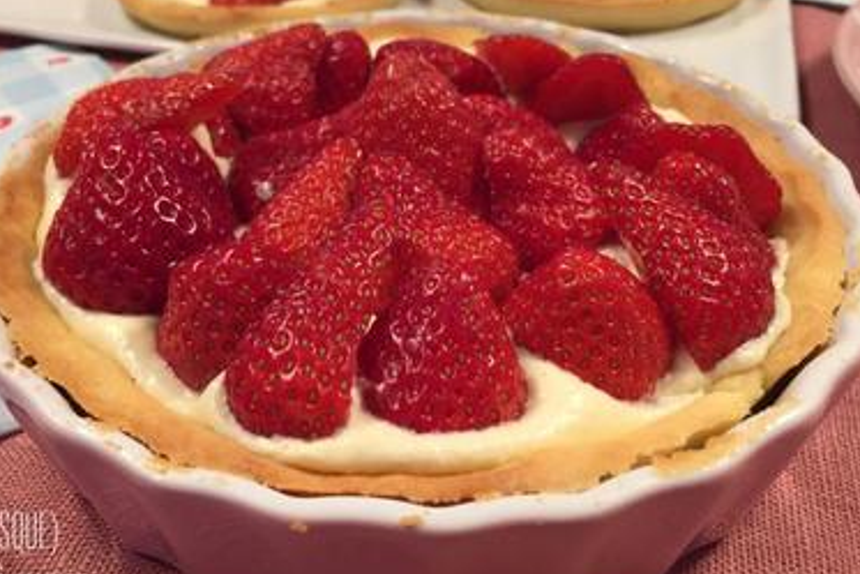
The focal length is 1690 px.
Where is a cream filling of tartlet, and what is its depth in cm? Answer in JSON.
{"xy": [402, 446], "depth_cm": 25.0}
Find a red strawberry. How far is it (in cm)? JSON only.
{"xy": [314, 335], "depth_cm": 25.3}
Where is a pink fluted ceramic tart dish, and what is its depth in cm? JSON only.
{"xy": [418, 310], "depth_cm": 25.6}
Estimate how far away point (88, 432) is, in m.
0.247
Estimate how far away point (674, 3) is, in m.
0.447
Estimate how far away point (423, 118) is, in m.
0.298
